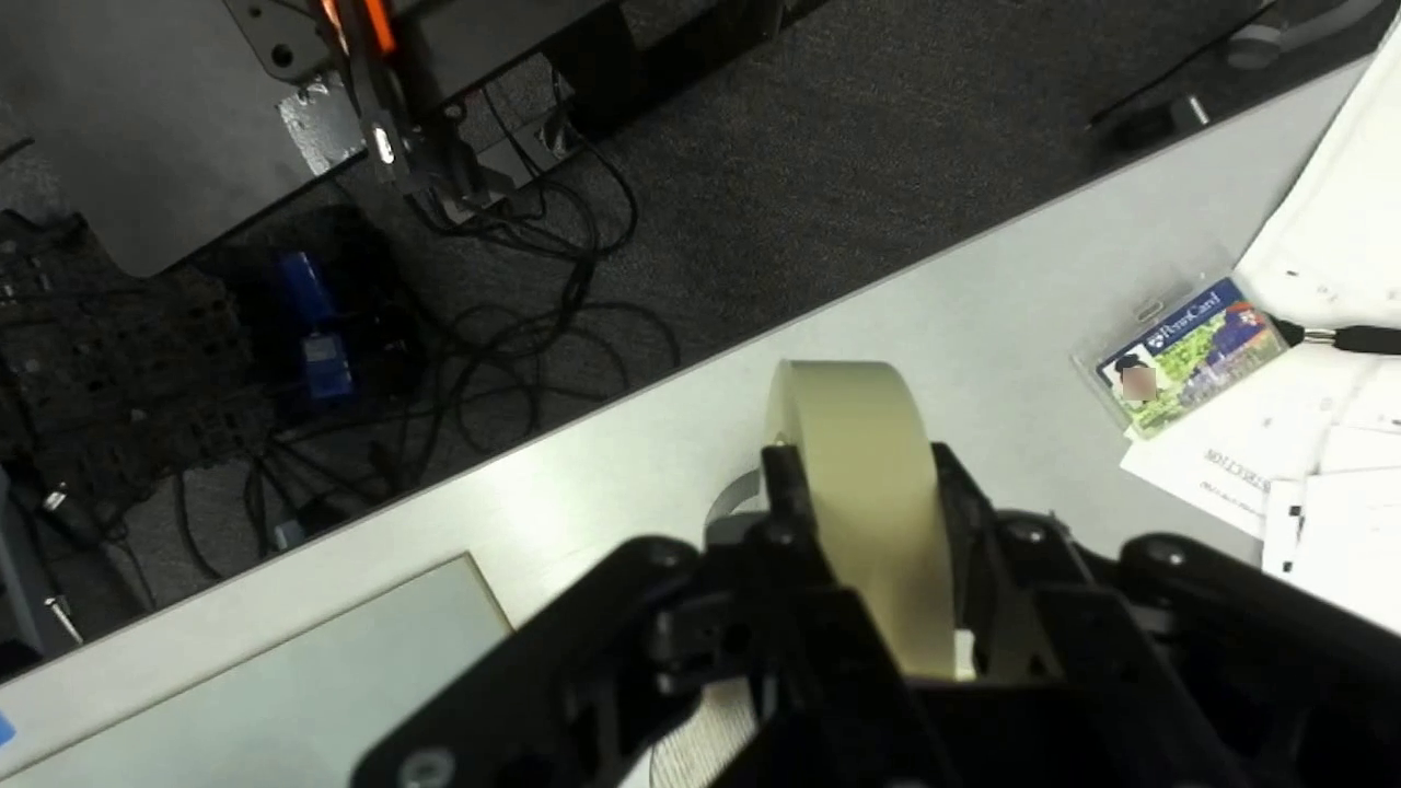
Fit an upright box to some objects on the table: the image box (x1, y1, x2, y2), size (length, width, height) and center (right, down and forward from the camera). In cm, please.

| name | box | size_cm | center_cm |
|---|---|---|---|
| ID card | [1096, 279, 1288, 438] | [9.0, 5.6, 1.5] | [28.2, -2.1, 46.7] |

